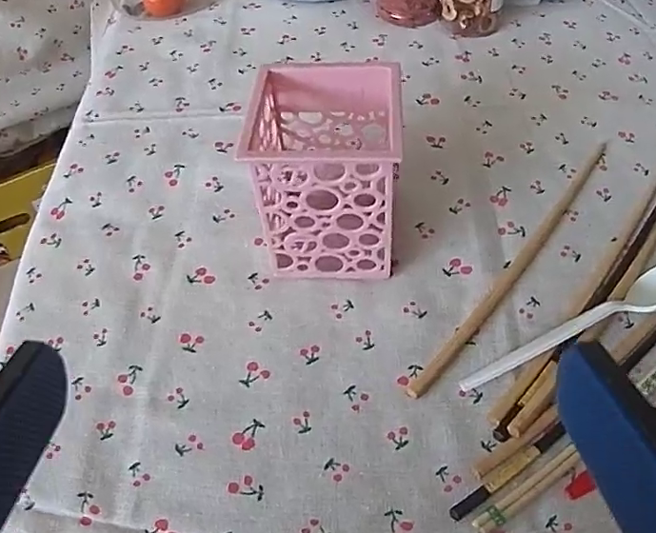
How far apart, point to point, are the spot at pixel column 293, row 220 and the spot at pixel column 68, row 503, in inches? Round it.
7 in
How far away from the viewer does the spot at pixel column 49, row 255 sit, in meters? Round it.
0.36 m
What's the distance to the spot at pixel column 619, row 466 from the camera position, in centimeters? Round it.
9 cm
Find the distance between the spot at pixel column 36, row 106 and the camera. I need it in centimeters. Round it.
64 cm
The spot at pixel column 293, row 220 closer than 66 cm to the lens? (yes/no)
yes
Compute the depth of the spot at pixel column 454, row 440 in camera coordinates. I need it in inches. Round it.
11 in
